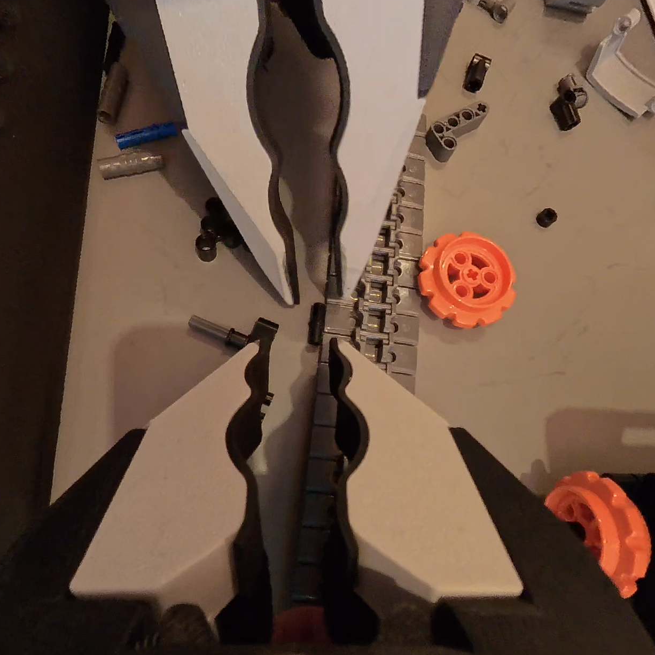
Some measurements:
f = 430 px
point (174, 494) → point (194, 218) length (millimeters): 129
point (136, 507) depth estimate (millimeters): 69
camera range to point (194, 218) (millimeters): 176
point (341, 236) to point (276, 389) straight line (millimeters): 59
point (586, 241) / point (82, 410) distance (millimeters): 224
point (174, 494) distance to camera (millimeters): 72
larger camera distance point (586, 241) or point (82, 410): point (586, 241)
measured depth of point (341, 236) (millimeters): 144
